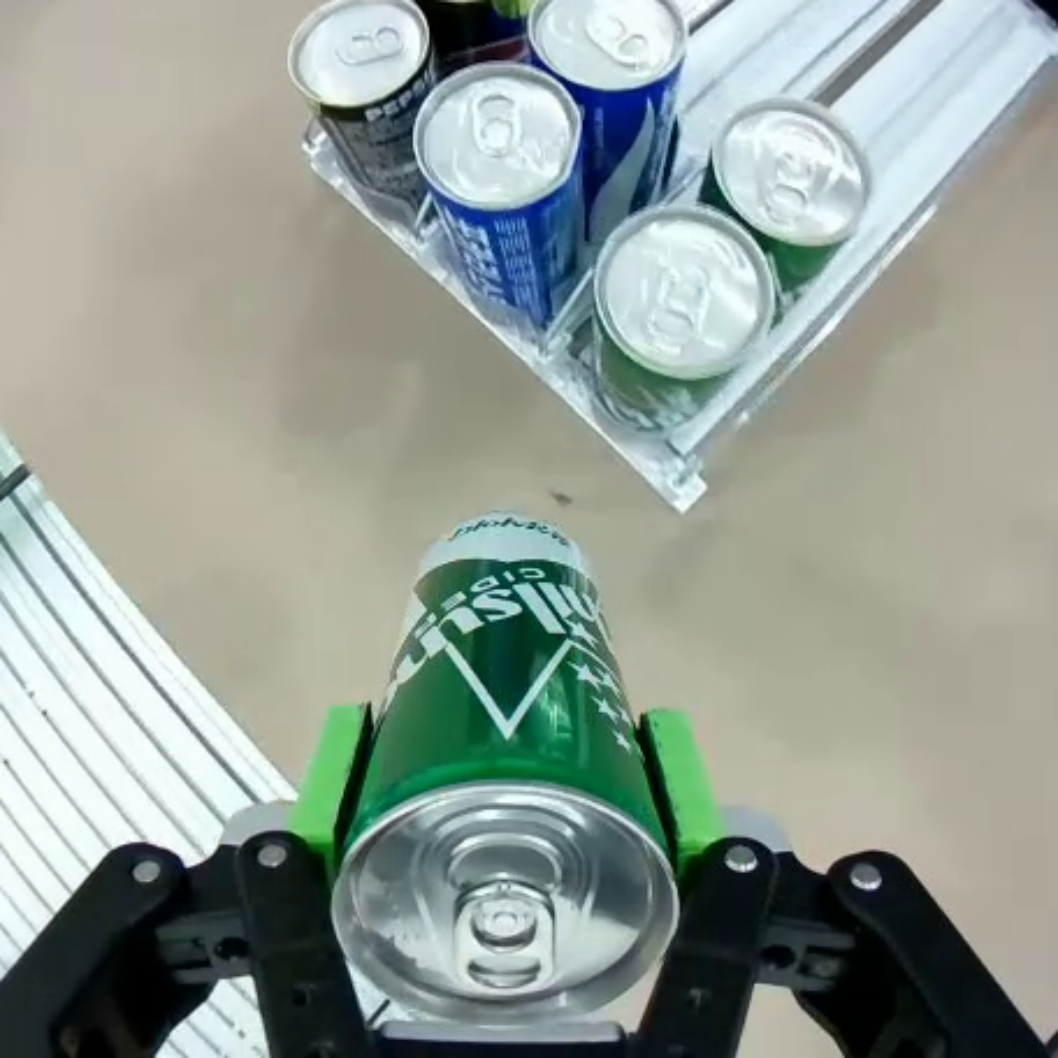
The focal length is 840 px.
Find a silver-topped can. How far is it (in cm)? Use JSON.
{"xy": [685, 286], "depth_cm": 23.0}
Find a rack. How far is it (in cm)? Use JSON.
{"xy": [922, 47], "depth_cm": 35.5}
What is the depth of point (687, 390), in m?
0.249
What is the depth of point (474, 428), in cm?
37.8
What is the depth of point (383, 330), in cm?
38.5
